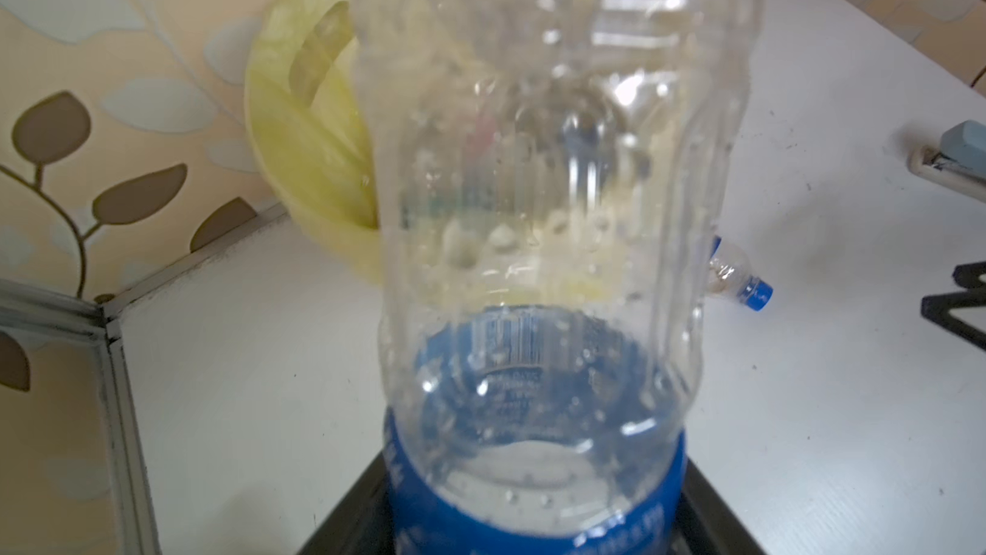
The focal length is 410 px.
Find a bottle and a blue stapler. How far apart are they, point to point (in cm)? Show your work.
Bottle: at (735, 283), depth ≈ 41.8 cm
Blue stapler: at (982, 162), depth ≈ 44.7 cm
Offset in the image plane ≈ 31.2 cm
Depth offset = 44.7 - 41.8 = 2.9 cm
Total distance = √(offset in the image plane² + depth offset²) = √(31.2² + 2.9²) = 31.3 cm
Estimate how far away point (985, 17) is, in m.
0.546
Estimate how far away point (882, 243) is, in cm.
46.7
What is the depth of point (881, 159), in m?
0.507
